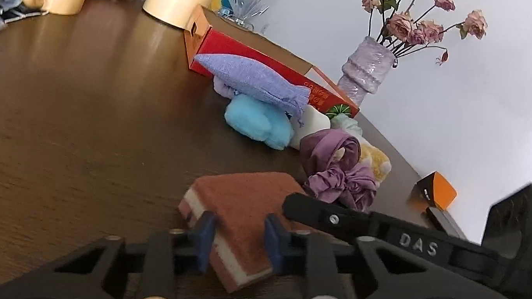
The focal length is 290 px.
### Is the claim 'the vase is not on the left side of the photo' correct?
Yes

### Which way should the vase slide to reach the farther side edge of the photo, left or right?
Left

